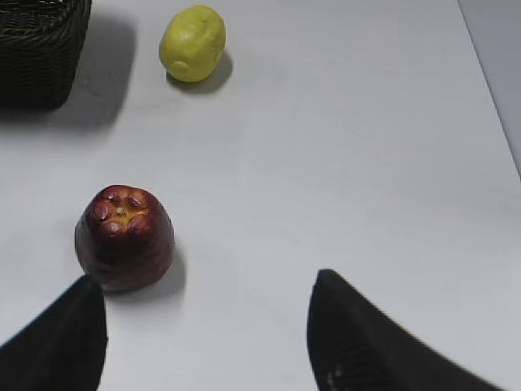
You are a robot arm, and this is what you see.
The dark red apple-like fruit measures 7.2 centimetres across.
